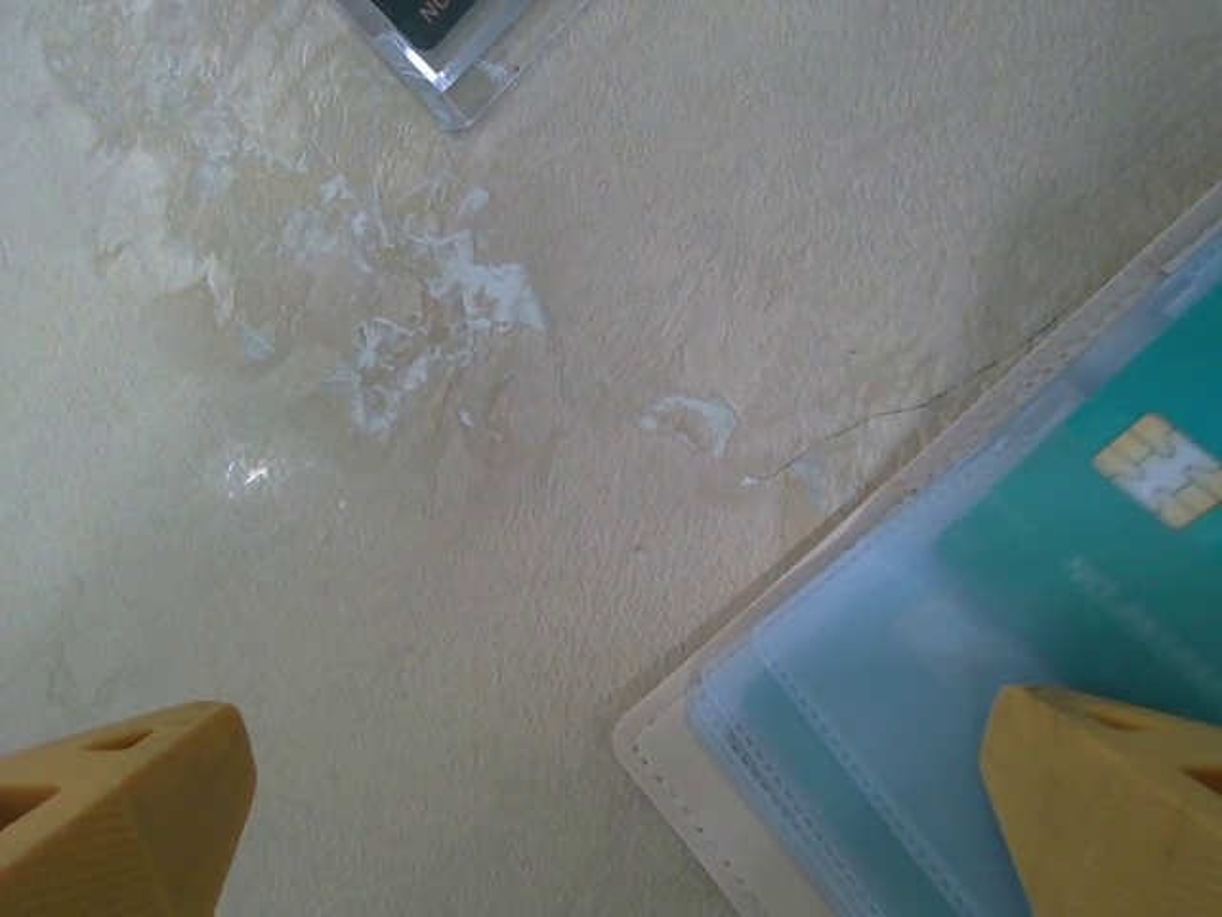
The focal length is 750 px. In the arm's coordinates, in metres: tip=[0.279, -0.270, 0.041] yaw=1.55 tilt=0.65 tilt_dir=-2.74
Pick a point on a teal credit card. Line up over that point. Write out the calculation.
Teal credit card: at (1117, 545)
Going straight down, the gripper lands at: (656, 691)
Offset right in the image ~ 0.064 m
Offset up in the image ~ 0.022 m
Image right, in the arm's axes = (cos(yaw), sin(yaw)) = (cos(1.55), sin(1.55)) = (0.021, 1.000)
Image up, in the arm's axes = (-sin(yaw), cos(yaw)) = (-1.000, 0.021)
Move = offset right * image right + offset up * image up = 0.064 * (0.021, 1.000) + 0.022 * (-1.000, 0.021) = (-0.021, 0.064) m
New position = tip + move = (0.279, -0.270) + (-0.021, 0.064) = (0.258, -0.206) m
Length of the move = sqrt((-0.021)**2 + 0.064**2) = 0.067 m
Lined up to begin with (within 0.02 m)? 0.067 >= 0.02, so no
